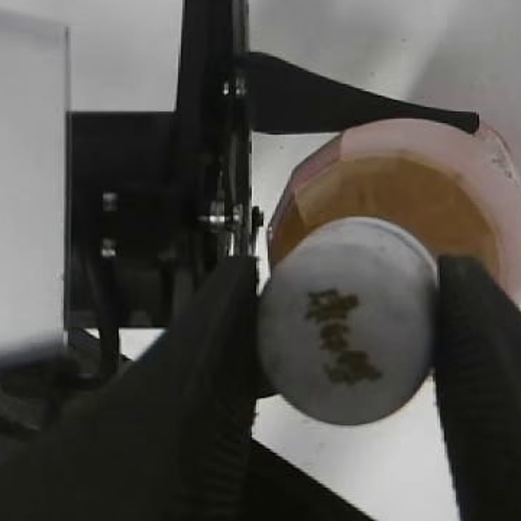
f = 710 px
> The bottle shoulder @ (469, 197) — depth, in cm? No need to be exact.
Approximately 15 centimetres.
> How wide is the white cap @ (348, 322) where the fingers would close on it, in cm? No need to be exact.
Somewhere near 3 centimetres.
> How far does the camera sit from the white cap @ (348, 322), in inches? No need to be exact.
I'd estimate 4 inches.
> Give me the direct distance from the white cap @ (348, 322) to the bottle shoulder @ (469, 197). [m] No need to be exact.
My estimate is 0.05 metres.
